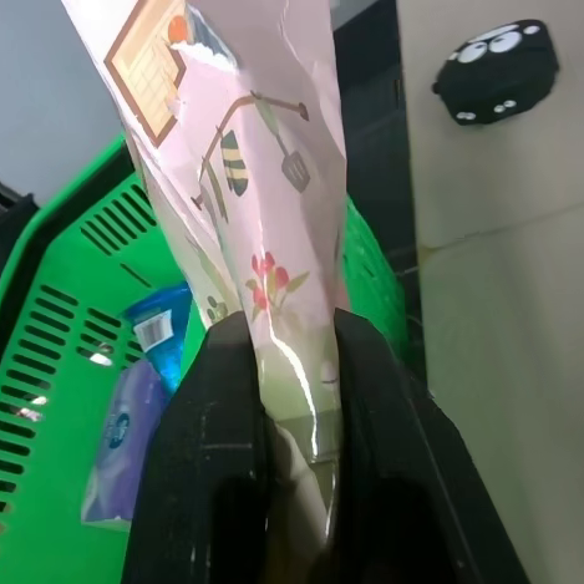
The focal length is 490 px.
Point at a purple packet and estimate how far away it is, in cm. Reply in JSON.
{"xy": [138, 397], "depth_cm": 35.4}
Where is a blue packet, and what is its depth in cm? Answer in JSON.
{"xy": [158, 318], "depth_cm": 38.5}
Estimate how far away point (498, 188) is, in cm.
28.0
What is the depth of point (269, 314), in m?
0.064
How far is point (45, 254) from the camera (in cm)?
37.4
